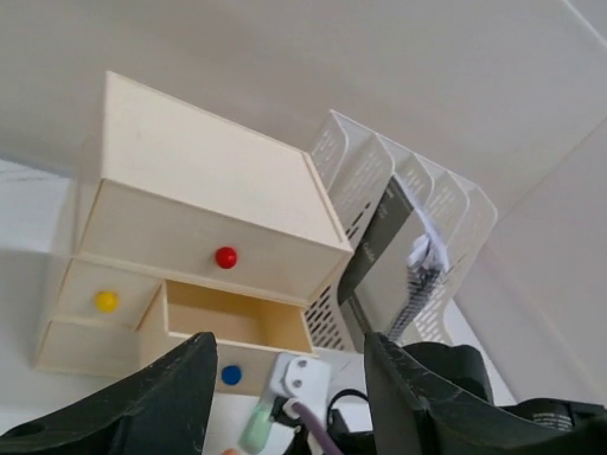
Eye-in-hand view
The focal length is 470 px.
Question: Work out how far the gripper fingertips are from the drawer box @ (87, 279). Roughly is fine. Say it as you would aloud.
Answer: Twenty-nine centimetres.

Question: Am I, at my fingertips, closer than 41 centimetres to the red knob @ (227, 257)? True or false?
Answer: True.

